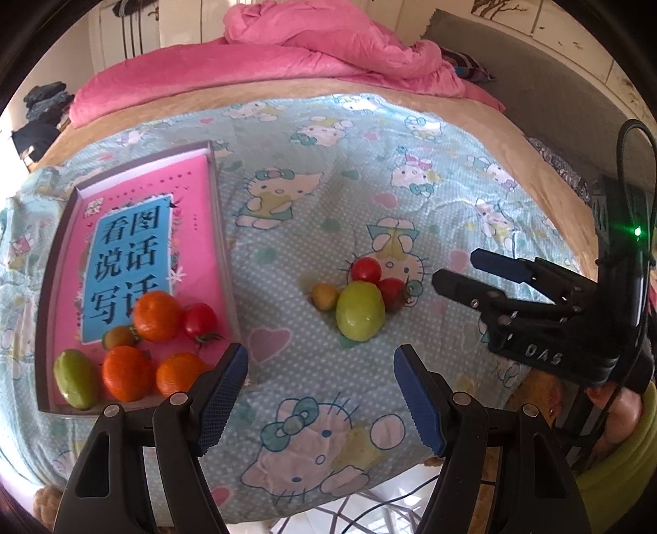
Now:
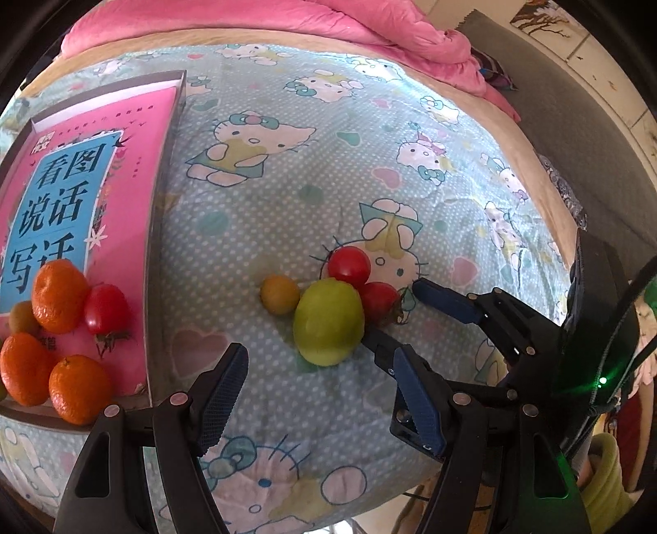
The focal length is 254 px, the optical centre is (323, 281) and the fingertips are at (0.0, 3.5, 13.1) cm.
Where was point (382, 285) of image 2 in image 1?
[393, 280]
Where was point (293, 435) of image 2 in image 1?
[344, 392]
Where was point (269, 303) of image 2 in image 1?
[316, 303]
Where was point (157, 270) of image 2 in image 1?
[231, 292]
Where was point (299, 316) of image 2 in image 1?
[339, 309]
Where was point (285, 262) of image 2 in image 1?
[321, 276]
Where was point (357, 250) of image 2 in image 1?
[371, 259]
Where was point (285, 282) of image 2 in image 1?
[326, 288]
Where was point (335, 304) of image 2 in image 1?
[363, 298]
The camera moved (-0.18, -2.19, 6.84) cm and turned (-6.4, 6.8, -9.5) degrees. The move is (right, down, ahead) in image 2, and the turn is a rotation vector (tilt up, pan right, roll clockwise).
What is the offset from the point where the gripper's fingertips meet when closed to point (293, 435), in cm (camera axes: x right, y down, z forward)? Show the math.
Match in image 1: (344, 392)
Lens distortion: too large to triangulate
Depth ≈ 12.5 cm
Right of the camera ≈ -1.7 cm
Down from the camera ≈ 8.8 cm
Offset = (right, down, depth) - fingertips = (-1.7, 8.8, 12.5) - (0.0, 3.5, 13.1) = (-1.7, 5.3, -0.6) cm
Would the fingertips close on that exact spot? no
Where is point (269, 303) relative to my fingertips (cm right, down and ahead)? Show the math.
Match in image 1: (316, 303)
Lens distortion: small
With the camera's turn undone = (316, 303) rotated by (6.4, -6.8, 9.5) degrees = (285, 271)
Parallax in y = 271 - 303 = -32 px
Pixels from centre = 271 - 281 = -10 px
Depth = (focal length × move down - pixels from centre × move ahead) / parallax = (254 × (-2.19) - (-10) × 6.84) / (-32) = (-556.26 - (-68.4)) / (-32) = -487.86 / (-32) = 15.2 cm
Right of the camera = (x - centre x) × depth / focal length = (269 - 323) × 15.2 / 254 = -3.2 cm
Down from the camera = (y - centre y) × depth / focal length = (303 - 281) × 15.2 / 254 = 1.3 cm
Offset = (right, down, depth) - fingertips = (-3.2, 1.3, 15.2) - (0.0, 3.5, 13.1) = (-3.2, -2.2, 2.1) cm
Would the fingertips close on that exact spot? no
